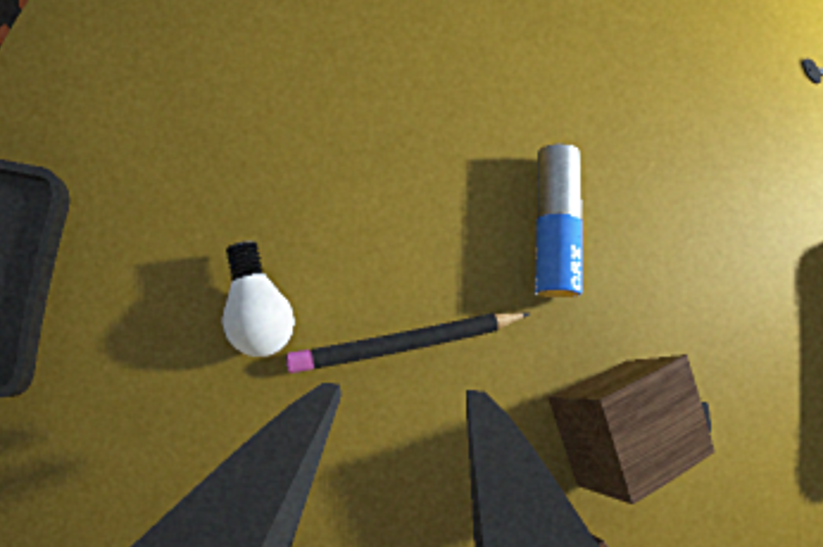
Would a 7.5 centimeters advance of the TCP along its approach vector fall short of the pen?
No
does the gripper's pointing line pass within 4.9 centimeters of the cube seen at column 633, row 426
No
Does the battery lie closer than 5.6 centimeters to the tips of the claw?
No
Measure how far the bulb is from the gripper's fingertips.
Around 6.6 centimeters
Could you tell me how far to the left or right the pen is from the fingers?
Left: 0.6 centimeters
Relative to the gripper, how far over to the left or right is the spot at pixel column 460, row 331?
Right: 2.0 centimeters
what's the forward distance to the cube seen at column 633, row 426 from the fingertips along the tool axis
Around 2.3 centimeters
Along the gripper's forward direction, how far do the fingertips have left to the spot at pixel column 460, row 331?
Around 6.1 centimeters
